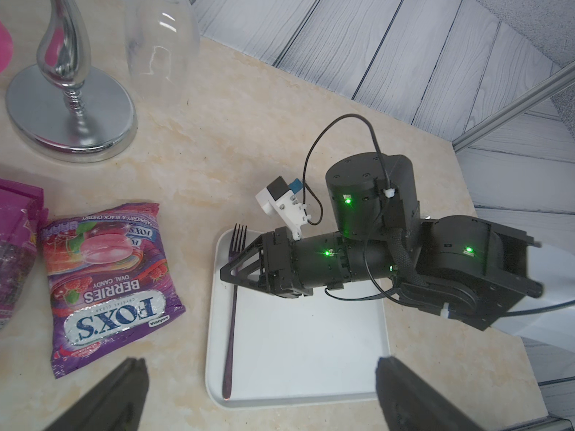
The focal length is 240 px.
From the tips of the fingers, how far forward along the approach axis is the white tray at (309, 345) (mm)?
182 millimeters.

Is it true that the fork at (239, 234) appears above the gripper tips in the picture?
Yes.

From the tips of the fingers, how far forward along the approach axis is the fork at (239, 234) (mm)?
261 millimeters.

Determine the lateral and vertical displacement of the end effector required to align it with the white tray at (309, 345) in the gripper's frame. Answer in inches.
Right by 3.3 inches; down by 8.7 inches.

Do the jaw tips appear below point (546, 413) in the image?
No.

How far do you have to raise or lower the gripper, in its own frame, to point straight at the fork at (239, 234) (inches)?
Down by 3.6 inches.

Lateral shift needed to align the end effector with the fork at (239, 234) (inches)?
Left by 0.8 inches.

